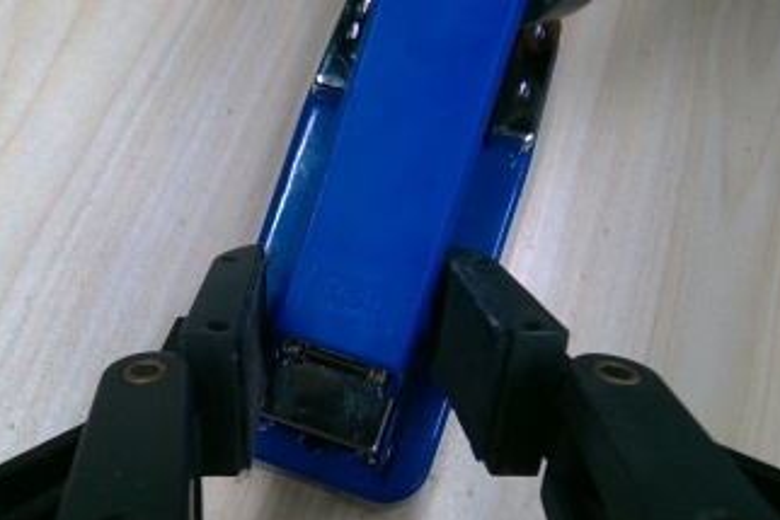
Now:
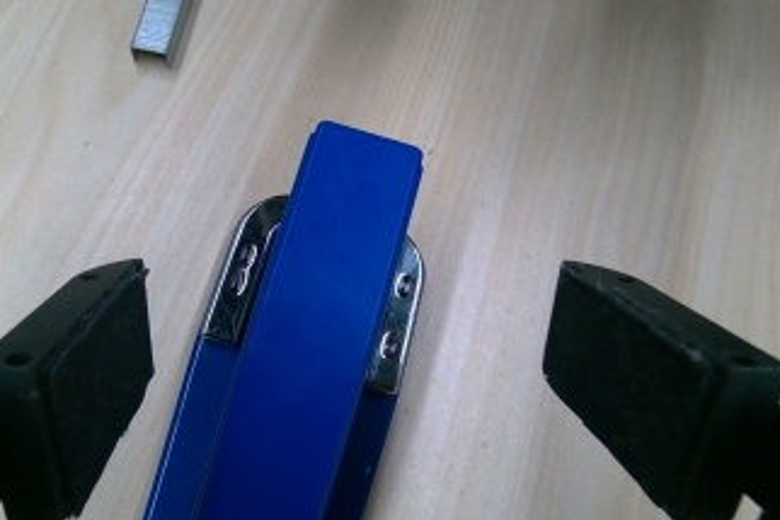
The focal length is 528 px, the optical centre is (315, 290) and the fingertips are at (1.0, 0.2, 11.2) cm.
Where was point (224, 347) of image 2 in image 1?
[331, 104]
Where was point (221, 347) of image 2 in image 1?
[329, 106]
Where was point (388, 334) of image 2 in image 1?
[525, 84]
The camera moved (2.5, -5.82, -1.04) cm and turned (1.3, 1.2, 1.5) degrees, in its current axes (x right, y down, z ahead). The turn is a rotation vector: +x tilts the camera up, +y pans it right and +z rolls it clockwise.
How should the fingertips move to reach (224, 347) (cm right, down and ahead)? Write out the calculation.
In image 1: (331, 104)
Lens distortion: small
Without the rotation = (331, 104) rotated by (-1.3, -1.2, -1.5) degrees = (315, 117)
Parallax in y = 117 − 347 = -230 px
Pixels from centre = 117 − 290 = -173 px
Depth = (focal length × move down − pixels from centre × move ahead) / parallax = (528 × (-5.82) − (-173) × (-1.04)) / (-230) = (-3072.96 − 179.92) / (-230) = -3252.88 / (-230) = 14.1 cm
Right of the camera = (x − centre x) × depth / focal length = (224 − 315) × 14.1 / 528 = -2.4 cm
Down from the camera = (y − centre y) × depth / focal length = (347 − 290) × 14.1 / 528 = 1.5 cm
From the fingertips = (right, down, depth) − fingertips = (-2.4, 1.5, 14.1) − (1.0, 0.2, 11.2) = (-3.4, 1.3, 2.9) cm
Between the fingers? no
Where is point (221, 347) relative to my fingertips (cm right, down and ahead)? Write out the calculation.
In image 1: (329, 106)
Lens distortion: small
Without the rotation = (329, 106) rotated by (-1.3, -1.2, -1.5) degrees = (313, 119)
Parallax in y = 119 − 347 = -228 px
Pixels from centre = 119 − 290 = -171 px
Depth = (focal length × move down − pixels from centre × move ahead) / parallax = (528 × (-5.82) − (-171) × (-1.04)) / (-228) = (-3072.96 − 177.84) / (-228) = -3250.8 / (-228) = 14.3 cm
Right of the camera = (x − centre x) × depth / focal length = (221 − 315) × 14.3 / 528 = -2.5 cm
Down from the camera = (y − centre y) × depth / focal length = (347 − 290) × 14.3 / 528 = 1.5 cm
From the fingertips = (right, down, depth) − fingertips = (-2.5, 1.5, 14.3) − (1.0, 0.2, 11.2) = (-3.5, 1.3, 3.1) cm
Between the fingers? no
